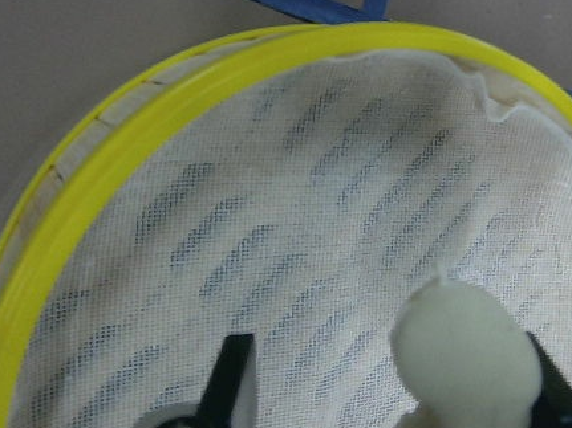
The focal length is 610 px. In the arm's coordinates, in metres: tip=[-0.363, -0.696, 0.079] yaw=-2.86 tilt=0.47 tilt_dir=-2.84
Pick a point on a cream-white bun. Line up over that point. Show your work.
Cream-white bun: at (466, 358)
Going straight down, the gripper lands at: (377, 362)
Offset right in the picture ≈ 0.007 m
Offset up in the picture ≈ 0.009 m
Picture right, in the arm's axes = (cos(yaw), sin(yaw)) = (cos(-2.86), sin(-2.86)) = (-0.961, -0.278)
Picture up, in the arm's axes = (-sin(yaw), cos(yaw)) = (0.278, -0.961)
Move = offset right × picture right + offset up × picture up = 0.007 × (-0.961, -0.278) + 0.009 × (0.278, -0.961) = (-0.004, -0.011) m
Target = tip + move = (-0.363, -0.696) + (-0.004, -0.011) = (-0.367, -0.707) m
Length of the move = √((-0.004)² + (-0.011)²) = 0.012 m
Lined up to begin with (within 0.02 m)? 0.012 < 0.02, so yes
